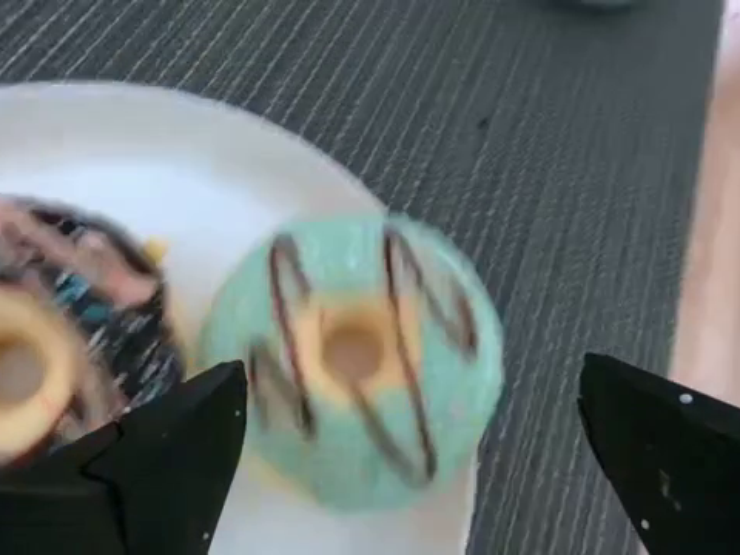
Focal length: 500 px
<question>The point at <558, 413> is how far from the camera? Answer in centimetres. Digits only.</question>
<answer>21.4</answer>
<question>How far into the scene is the mint donut seen at <352, 363>, counting from the camera? Answer in centimetres. Digits only.</question>
<answer>13.7</answer>
<question>Which would the camera see as farther away: the point at <167, 136> or the chocolate donut seen at <5, 355>?</question>
<answer>point at <167, 136></answer>
